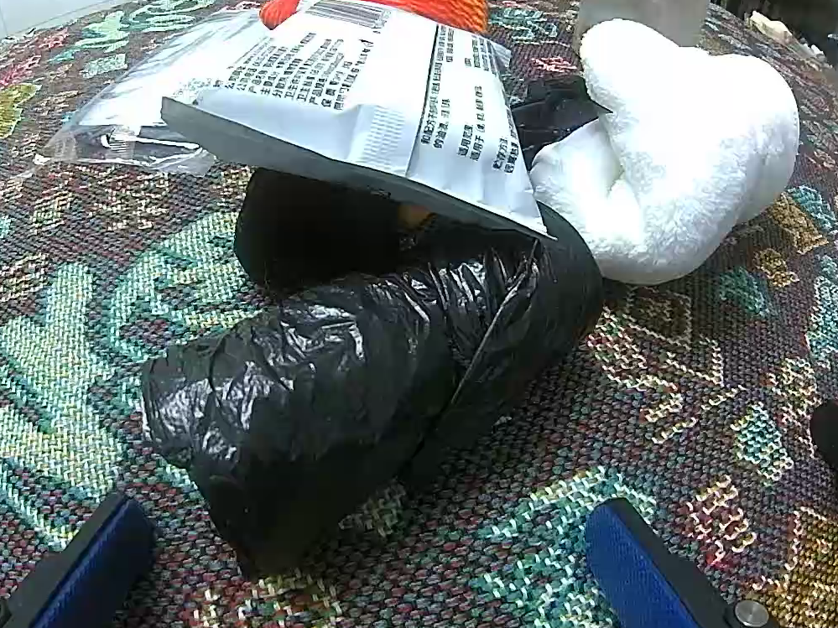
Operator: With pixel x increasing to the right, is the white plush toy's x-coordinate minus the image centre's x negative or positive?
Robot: positive
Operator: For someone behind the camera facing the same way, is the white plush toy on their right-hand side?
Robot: yes
